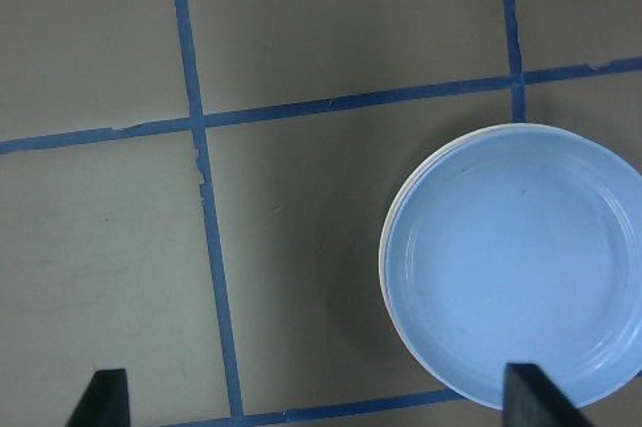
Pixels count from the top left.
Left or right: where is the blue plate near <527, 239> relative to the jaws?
right

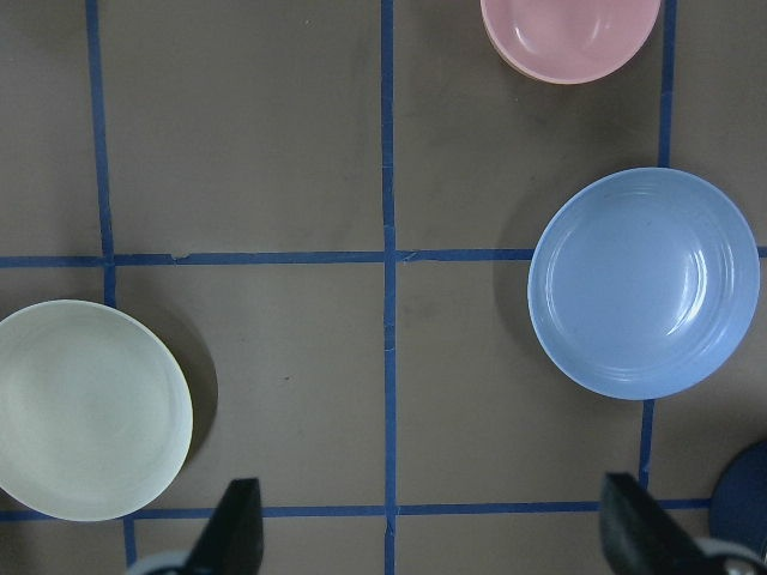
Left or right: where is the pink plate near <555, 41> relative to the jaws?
right

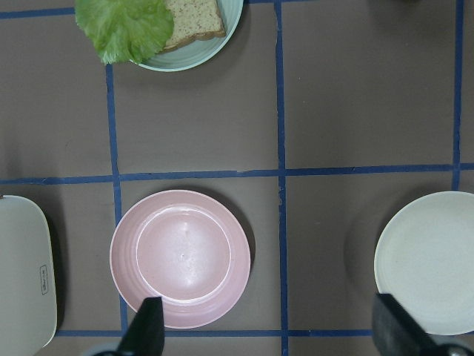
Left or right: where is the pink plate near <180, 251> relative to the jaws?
left

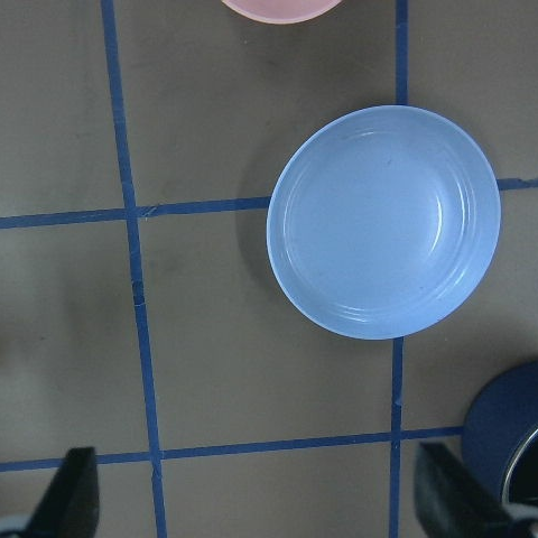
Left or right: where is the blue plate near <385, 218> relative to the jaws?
right

